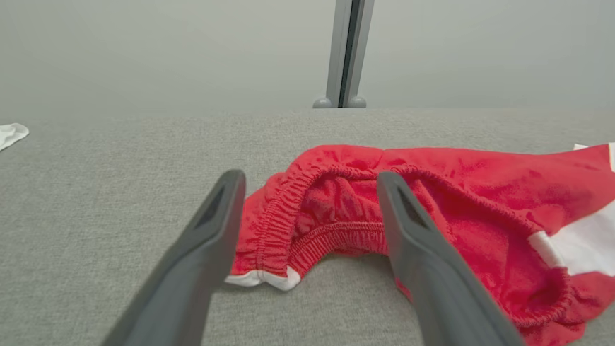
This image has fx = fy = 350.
Estimate the distance from the camera to point <296, 40>. I need it in cm.
Answer:
62
Estimate the distance from the camera to point <45, 327>. I need it in cm.
Answer:
18
Estimate the distance from the camera to point <430, 68>. I need it in cm.
Answer:
70
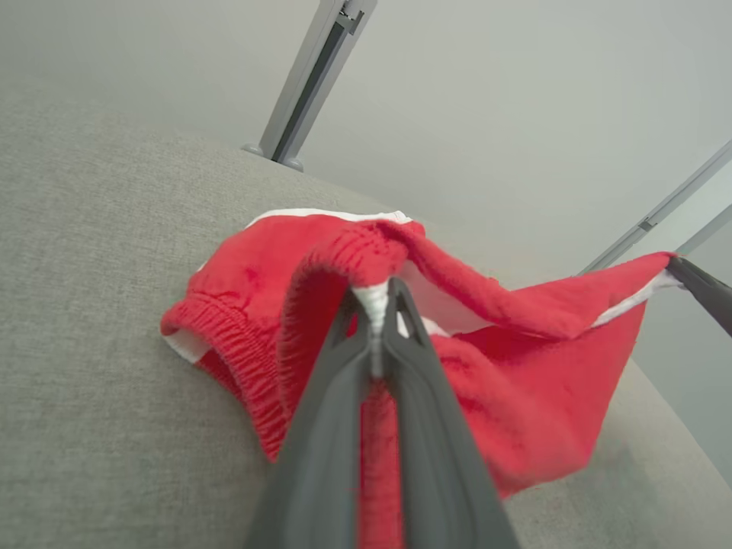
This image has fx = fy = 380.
Estimate the distance from the camera to point <606, 435>. I need it in cm.
Answer:
31
Estimate the distance from the camera to point <247, 64>. I need it in cm.
Answer:
55
Estimate the distance from the camera to point <687, 75>. I need it in cm.
Answer:
72
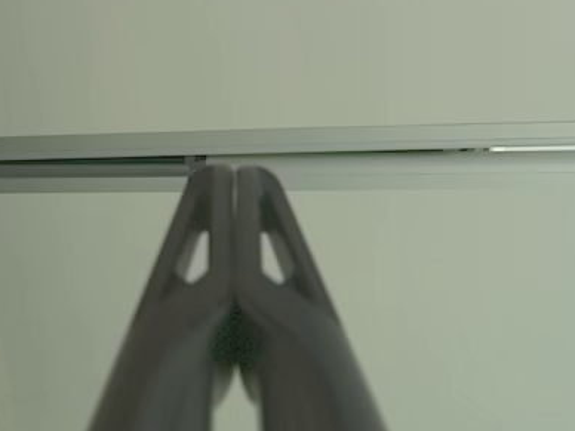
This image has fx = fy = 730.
Estimate the distance from the camera to point <280, 88>. I need it in cm.
Answer:
70
Estimate the distance from the camera to point <135, 216>. I need it in cm.
Answer:
76
Estimate the distance from the camera to point <140, 218>. I need it in cm.
Answer:
76
